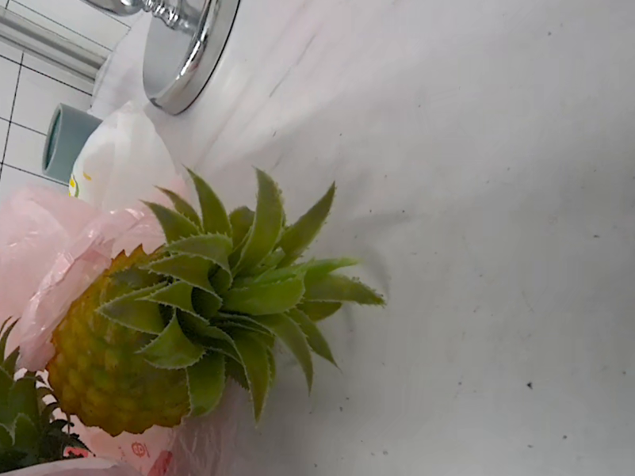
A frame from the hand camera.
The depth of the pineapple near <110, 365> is 0.247 metres.
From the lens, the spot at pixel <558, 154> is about 0.206 metres away.
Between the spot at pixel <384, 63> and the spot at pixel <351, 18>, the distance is 0.052 metres.
